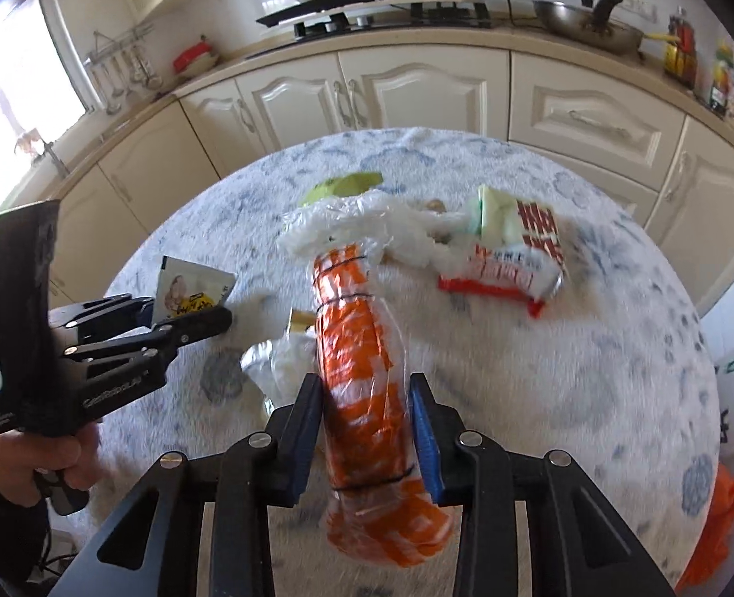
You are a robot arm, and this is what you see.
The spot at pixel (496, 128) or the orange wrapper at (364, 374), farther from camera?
The spot at pixel (496, 128).
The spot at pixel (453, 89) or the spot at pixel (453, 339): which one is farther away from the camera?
The spot at pixel (453, 89).
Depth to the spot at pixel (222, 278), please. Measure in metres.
Approx. 0.190 m.
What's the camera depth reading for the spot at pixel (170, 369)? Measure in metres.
Approx. 0.180 m.
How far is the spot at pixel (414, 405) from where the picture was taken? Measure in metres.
Approx. 0.098 m.
